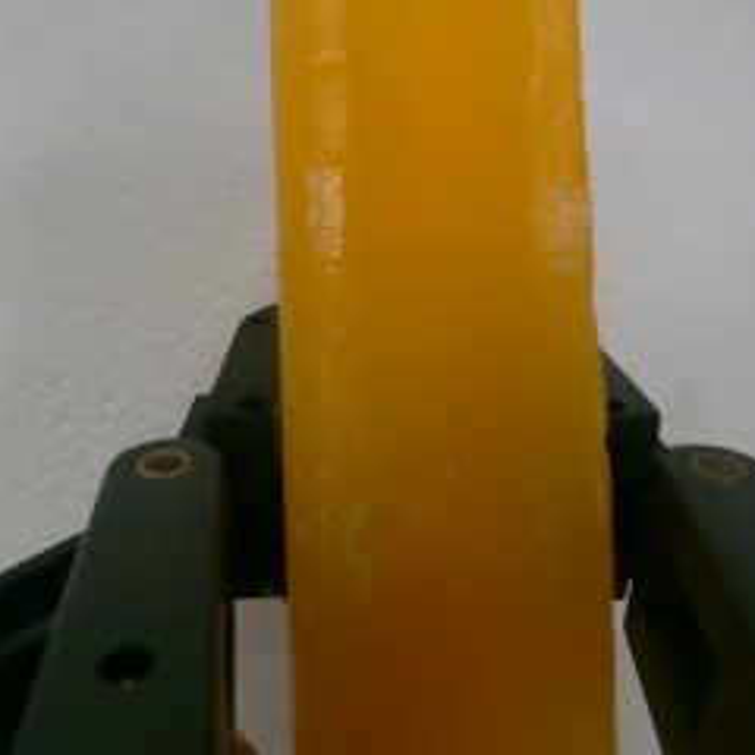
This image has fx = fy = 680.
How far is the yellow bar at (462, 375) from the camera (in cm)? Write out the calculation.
Physical size ≈ 3.4 cm
Opposite edges: (283, 381), (597, 372)
Size in pixels = sqrt((597 - 283)^2 + (381 - 372)^2) = 314 px
Distance from the camera = focal length * physical size / size in pixels = 680 * 3.4 / 314 = 7.4 cm
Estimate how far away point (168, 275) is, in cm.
12.7
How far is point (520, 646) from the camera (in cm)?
7.1
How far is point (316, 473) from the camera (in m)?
0.072
